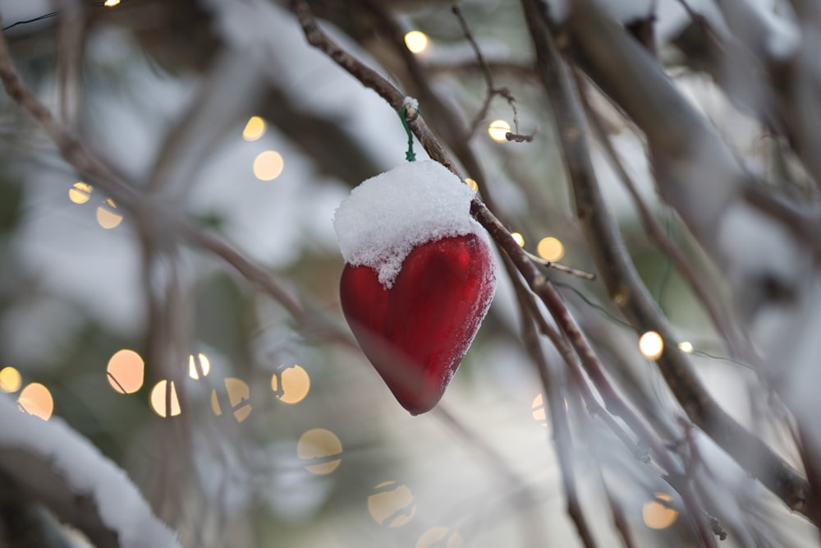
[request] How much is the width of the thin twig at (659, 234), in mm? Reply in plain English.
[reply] The physical width of the thin twig at (659, 234) comes out to 6 millimeters.
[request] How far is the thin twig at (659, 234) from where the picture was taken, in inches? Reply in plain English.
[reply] The thin twig at (659, 234) lies at roughly 21.7 inches from the camera.
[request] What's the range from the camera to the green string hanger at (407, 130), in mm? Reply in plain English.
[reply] The estimated depth of the green string hanger at (407, 130) from the camera is 330 millimeters.
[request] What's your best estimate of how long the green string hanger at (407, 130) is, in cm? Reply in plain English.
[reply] The overall length of the green string hanger at (407, 130) works out to 2.1 centimeters.
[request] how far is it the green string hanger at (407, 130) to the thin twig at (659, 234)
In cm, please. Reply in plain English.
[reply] As the crow flies, the green string hanger at (407, 130) to the thin twig at (659, 234) is 26.5 centimeters.
